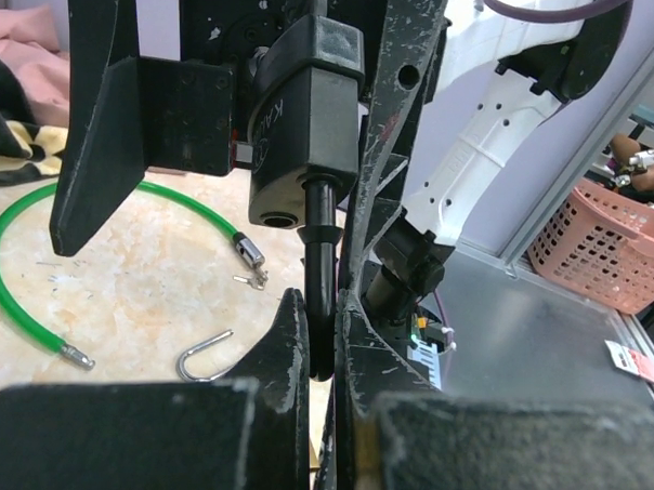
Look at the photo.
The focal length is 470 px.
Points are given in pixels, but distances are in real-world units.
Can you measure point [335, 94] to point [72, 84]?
approx. 9.5 cm

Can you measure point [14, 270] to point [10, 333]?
approx. 8.2 cm

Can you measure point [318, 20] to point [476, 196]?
approx. 41.6 cm

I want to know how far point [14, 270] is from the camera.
approx. 47.2 cm

